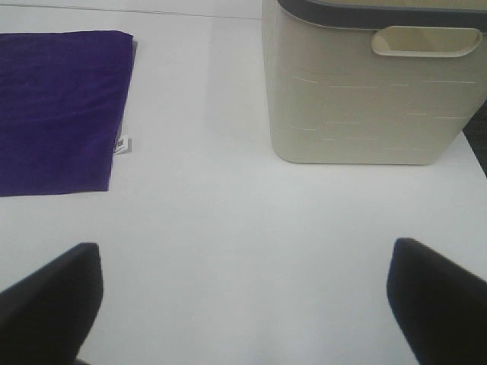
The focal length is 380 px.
which way to nudge the arm for the basket at (364, 92), left or right
Return JSON.
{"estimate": "right"}
400 millimeters forward along the gripper axis — would that still leave it short of the basket at (364, 92)? Return JSON.
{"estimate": false}
